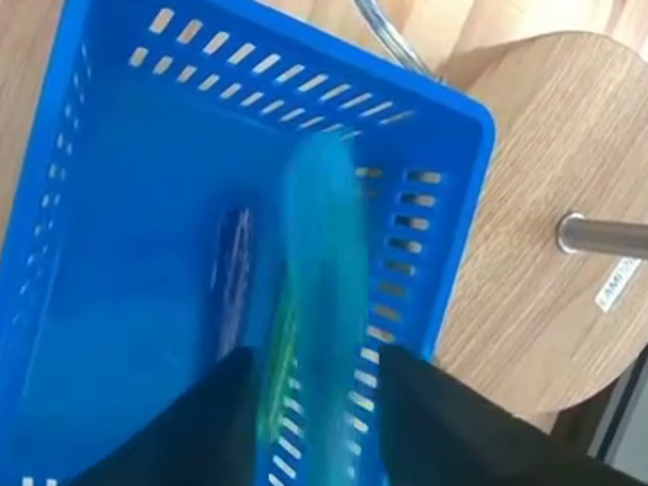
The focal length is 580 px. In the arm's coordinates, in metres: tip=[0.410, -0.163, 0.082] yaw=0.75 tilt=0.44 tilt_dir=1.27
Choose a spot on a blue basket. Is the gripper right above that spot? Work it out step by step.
Blue basket: pixel (145, 303)
Going straight down, the gripper lands at: (192, 291)
Error right in the picture ≈ -0.015 m
Error up in the picture ≈ -0.003 m
Picture right, in the arm's axes = (cos(yaw), sin(yaw)) = (cos(0.75), sin(0.75)) = (0.732, 0.682)
Picture up, in the arm's axes = (-sin(yaw), cos(yaw)) = (-0.682, 0.732)
Move = error right * picture right + error up * picture up = -0.015 * (0.732, 0.682) + (-0.003) * (-0.682, 0.732) = (-0.009, -0.012) m
Goal = tip + move = (0.410, -0.163) + (-0.009, -0.012) = (0.401, -0.175) m
Length of the move = sqrt((-0.009)^2 + (-0.012)^2) = 0.015 m
Lined up (within 0.02 m)? 0.015 < 0.02, so yes
